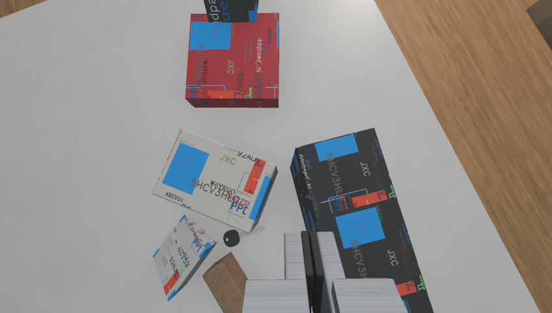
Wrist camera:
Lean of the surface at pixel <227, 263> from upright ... 1°
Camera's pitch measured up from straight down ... 8°
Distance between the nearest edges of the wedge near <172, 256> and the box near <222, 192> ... 23 mm
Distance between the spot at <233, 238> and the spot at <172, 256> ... 67 mm
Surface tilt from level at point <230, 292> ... 0°
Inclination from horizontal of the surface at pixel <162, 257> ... 41°
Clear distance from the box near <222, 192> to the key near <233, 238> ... 3 mm
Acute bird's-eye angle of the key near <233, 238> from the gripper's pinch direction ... 16°
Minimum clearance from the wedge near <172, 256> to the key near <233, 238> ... 7 mm
